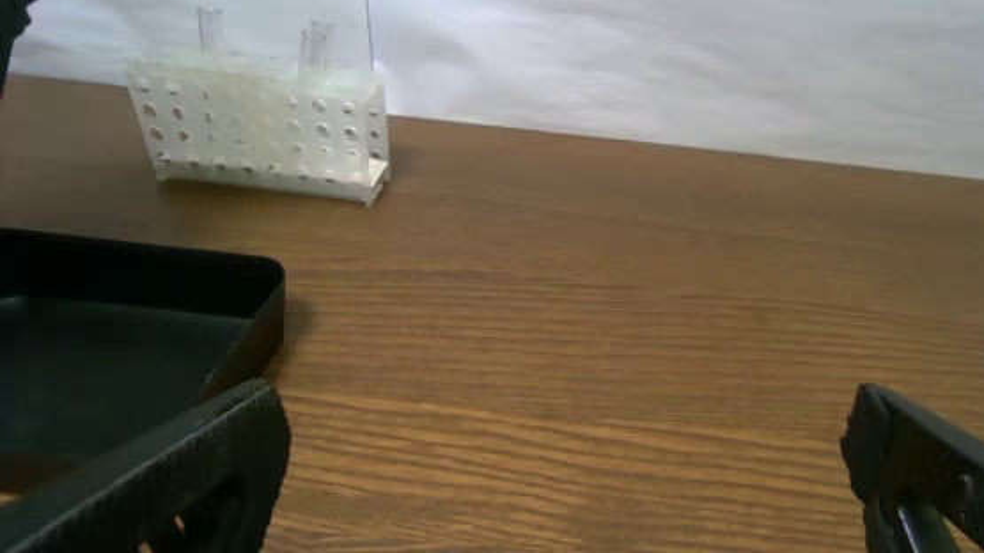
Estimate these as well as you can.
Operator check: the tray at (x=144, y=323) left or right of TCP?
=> left
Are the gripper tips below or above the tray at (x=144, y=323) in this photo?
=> Below.
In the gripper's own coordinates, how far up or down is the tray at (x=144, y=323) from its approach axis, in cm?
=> 12.9 down
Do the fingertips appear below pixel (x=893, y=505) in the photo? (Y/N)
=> N.
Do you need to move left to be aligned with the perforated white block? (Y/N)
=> Y.
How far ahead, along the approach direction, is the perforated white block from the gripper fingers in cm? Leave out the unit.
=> 35.7
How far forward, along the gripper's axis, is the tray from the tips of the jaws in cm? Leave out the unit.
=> 19.5
